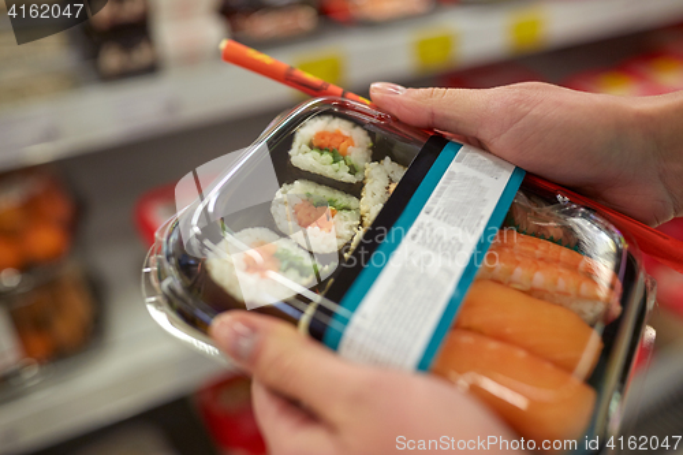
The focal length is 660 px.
**The sushi roll near column 261, row 267 is how far from the camera?**
approximately 0.258 m

**What depth would a depth sensor at the camera report for the product label near column 428, row 261?**
approximately 0.245 m

**Which has the lower depth value, pixel column 2, row 118 or the plastic sushi container near column 410, row 265?**
the plastic sushi container near column 410, row 265

**Which has the lower depth value, pixel column 249, row 160 or the salmon slice near column 518, row 385?**
the salmon slice near column 518, row 385

